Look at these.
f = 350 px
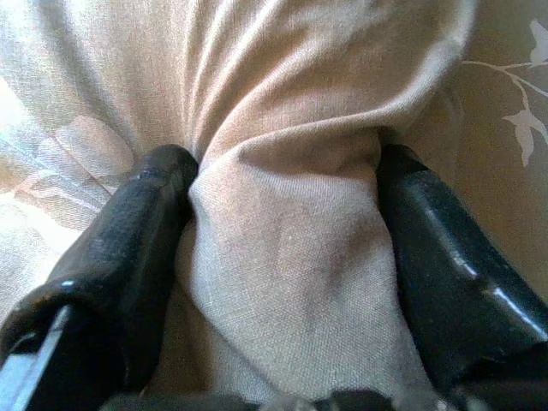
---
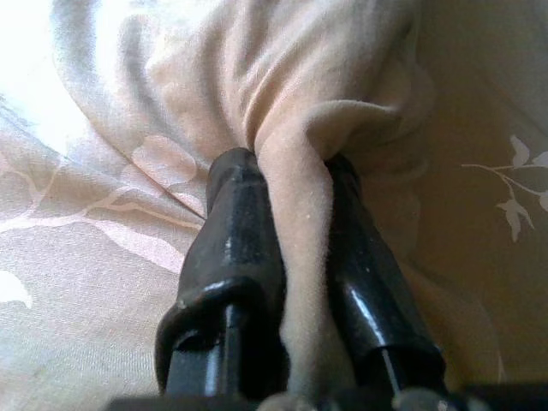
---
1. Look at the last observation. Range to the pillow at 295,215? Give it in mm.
Relative to the camera, the pillow at 295,215 sits at a depth of 56 millimetres.
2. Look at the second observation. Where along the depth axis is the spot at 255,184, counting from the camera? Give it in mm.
The depth of the spot at 255,184 is 63 millimetres.
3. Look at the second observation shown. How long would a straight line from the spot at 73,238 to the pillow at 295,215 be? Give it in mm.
The distance of the spot at 73,238 from the pillow at 295,215 is about 74 millimetres.
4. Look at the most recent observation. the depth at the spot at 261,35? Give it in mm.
Measured from the camera, the spot at 261,35 is 82 millimetres away.
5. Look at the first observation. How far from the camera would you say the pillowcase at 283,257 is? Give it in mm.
The z-distance from the camera to the pillowcase at 283,257 is 62 millimetres.
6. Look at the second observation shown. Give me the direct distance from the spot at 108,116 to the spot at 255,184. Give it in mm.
Measured point to point, the spot at 108,116 and the spot at 255,184 are 58 millimetres apart.
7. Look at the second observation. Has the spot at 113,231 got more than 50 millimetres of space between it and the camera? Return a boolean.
True
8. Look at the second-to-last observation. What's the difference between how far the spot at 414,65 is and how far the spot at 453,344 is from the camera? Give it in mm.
Behind the spot at 453,344, at a greater camera distance, sits the spot at 414,65, by 23 millimetres.
